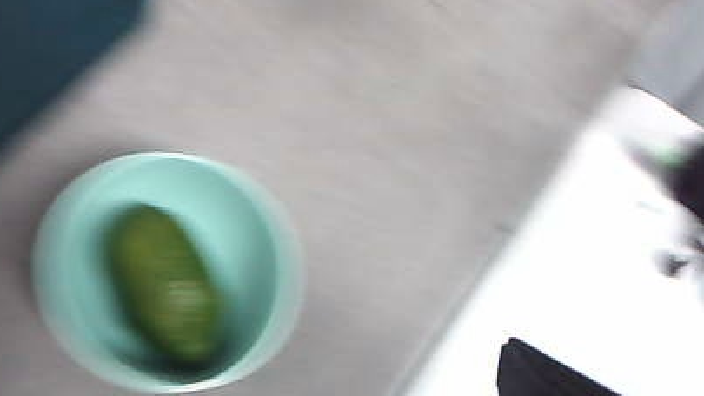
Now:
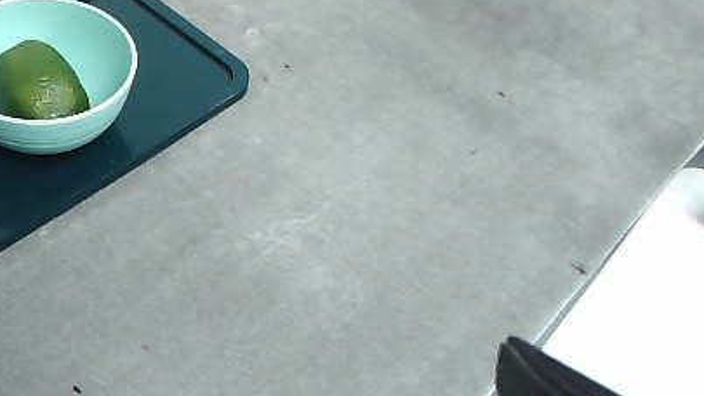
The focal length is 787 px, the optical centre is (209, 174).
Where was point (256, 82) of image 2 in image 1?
[153, 4]
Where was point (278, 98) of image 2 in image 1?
[183, 25]
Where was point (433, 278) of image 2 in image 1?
[347, 253]
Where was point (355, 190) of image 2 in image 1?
[267, 146]
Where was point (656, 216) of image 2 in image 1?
[585, 154]
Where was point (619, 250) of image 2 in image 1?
[543, 201]
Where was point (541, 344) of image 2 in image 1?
[454, 322]
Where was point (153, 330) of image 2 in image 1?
[43, 347]
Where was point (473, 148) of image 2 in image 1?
[399, 81]
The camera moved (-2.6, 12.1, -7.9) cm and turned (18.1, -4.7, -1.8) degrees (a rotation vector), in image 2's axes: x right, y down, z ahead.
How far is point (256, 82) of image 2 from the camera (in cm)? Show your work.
In image 1: (153, 4)
Lens distortion: small
Without the rotation = (153, 4) rotated by (-18.1, 4.7, 1.8) degrees = (220, 255)
Shift in y = 255 - 82 = 173 px
Pixels from centre = 255 - 174 = 81 px
Depth = (focal length · move down - pixels from centre · move ahead) / shift = (787 · 12.1 - 81 · (-7.9)) / 173 = (9522.7 - (-639.9)) / 173 = 10162.6 / 173 = 58.7 cm
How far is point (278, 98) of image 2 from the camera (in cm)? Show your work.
In image 1: (183, 25)
Lens distortion: small
Without the rotation = (183, 25) rotated by (-18.1, 4.7, 1.8) degrees = (249, 276)
Shift in y = 276 - 98 = 178 px
Pixels from centre = 276 - 174 = 102 px
Depth = (focal length · move down - pixels from centre · move ahead) / shift = (787 · 12.1 - 102 · (-7.9)) / 178 = (9522.7 - (-805.8)) / 178 = 10328.5 / 178 = 58.0 cm
